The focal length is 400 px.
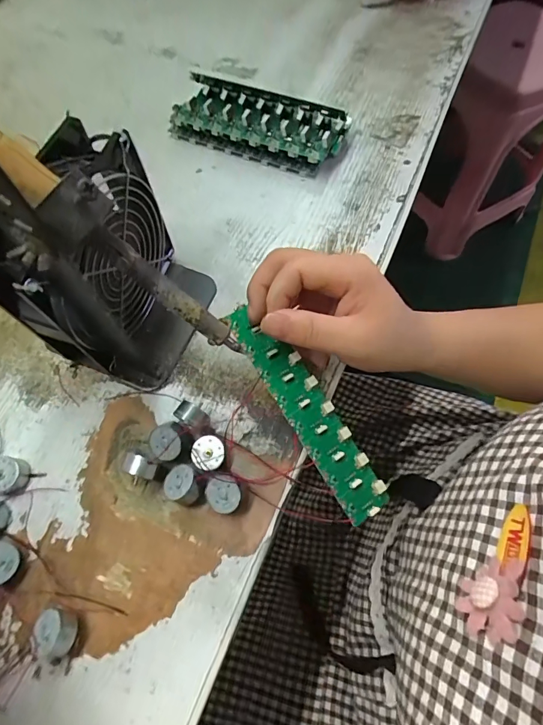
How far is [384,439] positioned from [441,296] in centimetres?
102.3

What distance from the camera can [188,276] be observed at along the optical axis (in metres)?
0.343

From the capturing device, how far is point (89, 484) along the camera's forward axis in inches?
10.81

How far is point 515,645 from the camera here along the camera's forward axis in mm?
170

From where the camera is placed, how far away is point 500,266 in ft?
4.325

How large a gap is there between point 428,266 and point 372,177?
91.3 cm

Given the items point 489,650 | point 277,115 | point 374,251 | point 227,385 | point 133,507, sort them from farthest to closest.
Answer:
point 277,115
point 374,251
point 227,385
point 133,507
point 489,650

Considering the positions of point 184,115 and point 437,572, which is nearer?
point 437,572

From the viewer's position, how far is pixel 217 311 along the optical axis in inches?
13.12

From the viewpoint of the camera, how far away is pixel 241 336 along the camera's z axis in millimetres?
264

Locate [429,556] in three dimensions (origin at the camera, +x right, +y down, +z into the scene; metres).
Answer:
(0.099, 0.121, 0.249)

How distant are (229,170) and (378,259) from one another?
0.170 metres

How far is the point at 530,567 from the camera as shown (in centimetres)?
18.3

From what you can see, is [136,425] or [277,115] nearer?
[136,425]

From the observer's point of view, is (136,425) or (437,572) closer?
(437,572)

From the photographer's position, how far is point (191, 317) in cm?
20.9

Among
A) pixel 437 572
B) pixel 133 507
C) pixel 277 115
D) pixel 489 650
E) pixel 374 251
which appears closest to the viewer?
pixel 489 650

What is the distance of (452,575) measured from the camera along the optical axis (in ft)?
0.720

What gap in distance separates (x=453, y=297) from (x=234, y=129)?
1.220m

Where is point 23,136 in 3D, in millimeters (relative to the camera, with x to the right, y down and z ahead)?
(-255, -233, 411)

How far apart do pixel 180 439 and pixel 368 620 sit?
0.778ft

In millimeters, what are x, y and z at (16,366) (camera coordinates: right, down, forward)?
(-198, 3, 310)

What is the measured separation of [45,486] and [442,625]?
258 millimetres
